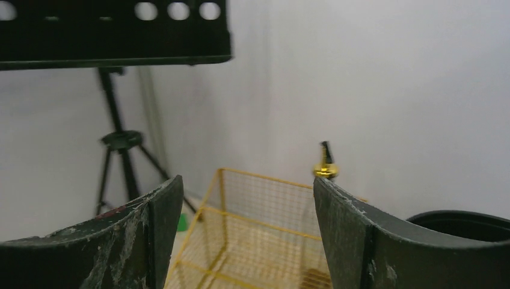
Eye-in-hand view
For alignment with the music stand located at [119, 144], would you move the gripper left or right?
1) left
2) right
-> 1)
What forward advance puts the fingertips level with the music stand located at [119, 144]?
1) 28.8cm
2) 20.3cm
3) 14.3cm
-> 2)
